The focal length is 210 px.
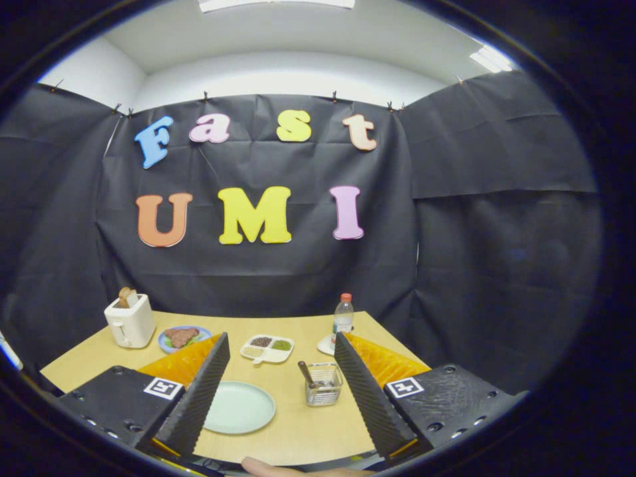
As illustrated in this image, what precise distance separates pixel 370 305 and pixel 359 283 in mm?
155

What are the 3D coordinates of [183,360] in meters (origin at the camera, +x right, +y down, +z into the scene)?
(-0.072, 0.079, 0.082)

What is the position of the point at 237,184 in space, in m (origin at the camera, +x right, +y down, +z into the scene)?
(-0.387, -0.309, 0.975)

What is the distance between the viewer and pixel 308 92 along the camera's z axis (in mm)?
1077

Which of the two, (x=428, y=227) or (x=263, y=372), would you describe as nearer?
(x=263, y=372)

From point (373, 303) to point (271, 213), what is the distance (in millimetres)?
754

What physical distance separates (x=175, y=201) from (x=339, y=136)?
0.981 m

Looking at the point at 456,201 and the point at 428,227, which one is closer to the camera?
the point at 456,201

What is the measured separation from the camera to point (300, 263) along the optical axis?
1038 millimetres

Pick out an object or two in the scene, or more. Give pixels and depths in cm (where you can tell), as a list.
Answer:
- pale green plate (240, 407)
- white toaster (129, 320): 38.9 cm
- white divided dish (267, 346): 59.1 cm
- wooden table (295, 432)
- wire cutlery holder (323, 383)
- plastic bottle (342, 316): 58.6 cm

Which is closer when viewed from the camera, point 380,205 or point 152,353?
point 152,353

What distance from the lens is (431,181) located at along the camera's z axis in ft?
3.270

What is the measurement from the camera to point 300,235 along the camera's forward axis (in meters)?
1.052

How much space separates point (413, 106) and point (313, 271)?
4.465 ft

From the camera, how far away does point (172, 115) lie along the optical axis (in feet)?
2.756

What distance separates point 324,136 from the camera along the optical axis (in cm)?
109.1

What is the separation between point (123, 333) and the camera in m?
0.366

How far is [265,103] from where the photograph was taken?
998mm
